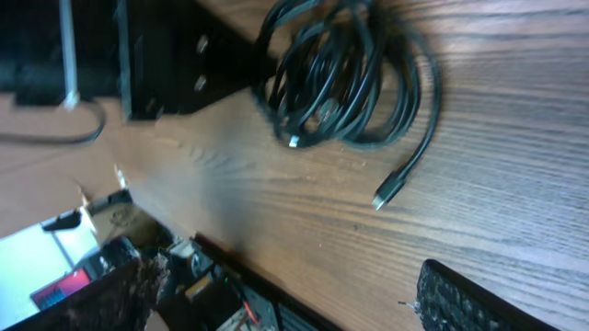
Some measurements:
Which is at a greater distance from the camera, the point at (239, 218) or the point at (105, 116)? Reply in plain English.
Farther: the point at (105, 116)
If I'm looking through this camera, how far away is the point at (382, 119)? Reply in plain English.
Approximately 21.2 centimetres.
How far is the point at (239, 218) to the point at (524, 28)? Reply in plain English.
37.5 centimetres
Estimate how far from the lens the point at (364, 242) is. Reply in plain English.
I'd say 27.6 centimetres.
